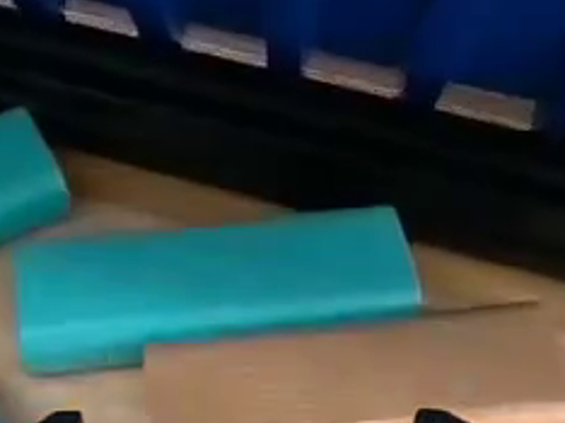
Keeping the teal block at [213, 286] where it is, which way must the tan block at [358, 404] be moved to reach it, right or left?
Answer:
left
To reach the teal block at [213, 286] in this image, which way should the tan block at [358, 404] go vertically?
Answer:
up
